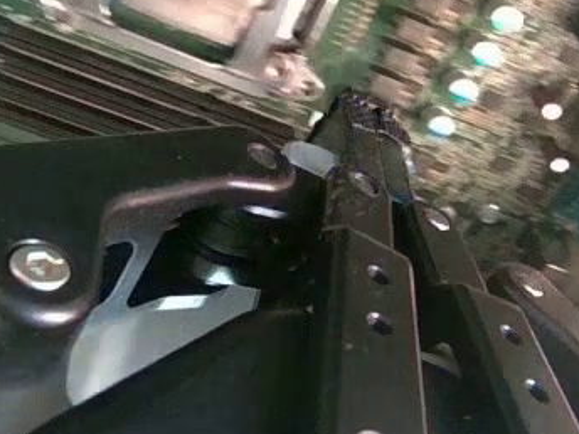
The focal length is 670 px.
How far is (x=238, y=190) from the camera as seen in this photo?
0.102 metres

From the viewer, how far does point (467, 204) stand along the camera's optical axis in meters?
0.247

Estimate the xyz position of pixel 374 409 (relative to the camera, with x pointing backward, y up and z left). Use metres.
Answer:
(-0.069, -0.019, -0.009)

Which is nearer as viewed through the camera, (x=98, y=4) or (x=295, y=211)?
(x=295, y=211)

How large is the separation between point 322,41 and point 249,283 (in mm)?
120

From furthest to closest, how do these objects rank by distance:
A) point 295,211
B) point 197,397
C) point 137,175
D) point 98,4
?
point 98,4 → point 295,211 → point 137,175 → point 197,397

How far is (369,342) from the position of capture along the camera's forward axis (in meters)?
0.078

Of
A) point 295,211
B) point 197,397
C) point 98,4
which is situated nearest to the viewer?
point 197,397

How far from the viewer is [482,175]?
0.239 meters

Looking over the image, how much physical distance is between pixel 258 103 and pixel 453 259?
128 millimetres

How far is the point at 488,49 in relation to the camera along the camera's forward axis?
20.0 centimetres

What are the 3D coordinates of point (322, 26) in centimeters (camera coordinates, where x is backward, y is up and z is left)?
(-20.4, 5.9, -1.0)

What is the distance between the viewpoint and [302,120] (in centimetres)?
22.9

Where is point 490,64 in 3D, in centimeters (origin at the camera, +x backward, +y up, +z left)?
(-21.0, 4.9, -6.5)

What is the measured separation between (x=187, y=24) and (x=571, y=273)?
156 mm

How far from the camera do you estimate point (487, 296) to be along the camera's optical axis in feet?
0.323

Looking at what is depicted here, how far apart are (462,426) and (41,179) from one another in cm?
5.9

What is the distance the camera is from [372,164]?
0.427 feet

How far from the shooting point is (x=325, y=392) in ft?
0.226

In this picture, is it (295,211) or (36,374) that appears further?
(295,211)

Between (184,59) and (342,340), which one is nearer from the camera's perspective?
(342,340)

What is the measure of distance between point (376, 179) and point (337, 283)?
4.3 cm

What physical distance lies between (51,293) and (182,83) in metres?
0.164
